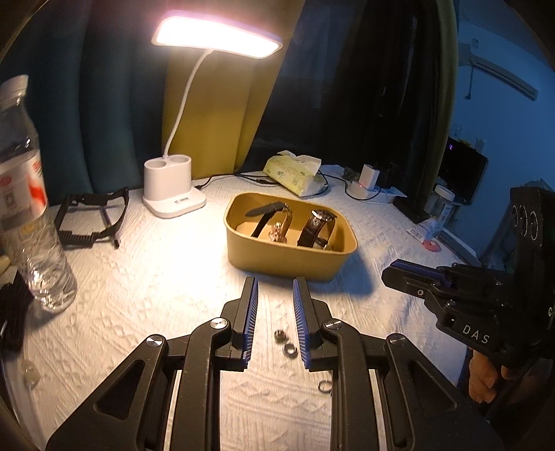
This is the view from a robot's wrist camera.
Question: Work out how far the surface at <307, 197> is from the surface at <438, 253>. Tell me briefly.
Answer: Looks like 13.4 inches.

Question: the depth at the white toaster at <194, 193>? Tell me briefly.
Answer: I can't spot any white toaster.

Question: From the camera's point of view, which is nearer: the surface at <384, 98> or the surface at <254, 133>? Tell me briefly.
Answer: Looks like the surface at <254, 133>.

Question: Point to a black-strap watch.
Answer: <267, 211>

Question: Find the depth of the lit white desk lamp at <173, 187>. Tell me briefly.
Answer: The depth is 13.3 inches.

